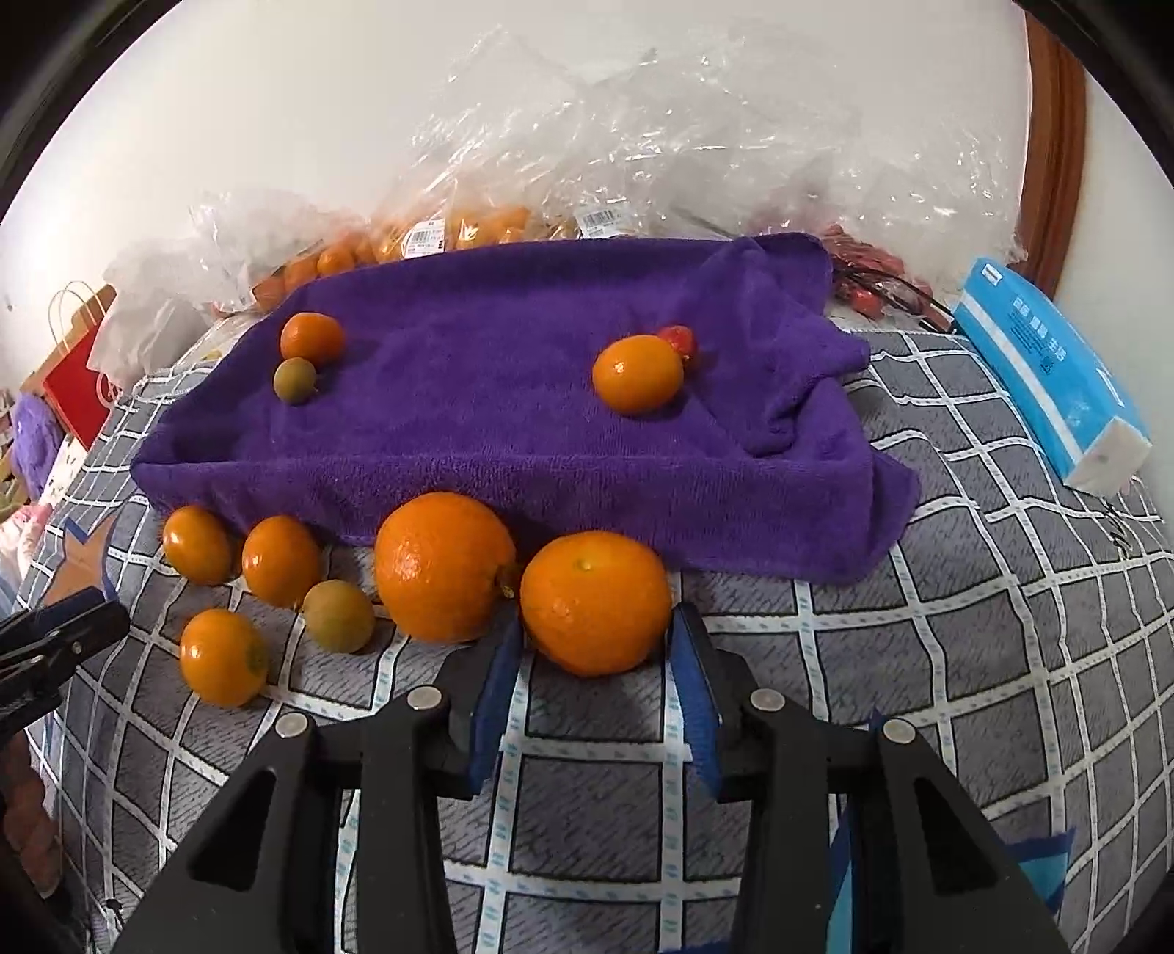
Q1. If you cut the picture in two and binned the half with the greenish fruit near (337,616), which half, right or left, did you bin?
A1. Left

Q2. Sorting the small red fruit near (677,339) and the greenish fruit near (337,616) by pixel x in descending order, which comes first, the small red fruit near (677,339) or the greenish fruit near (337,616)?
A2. The small red fruit

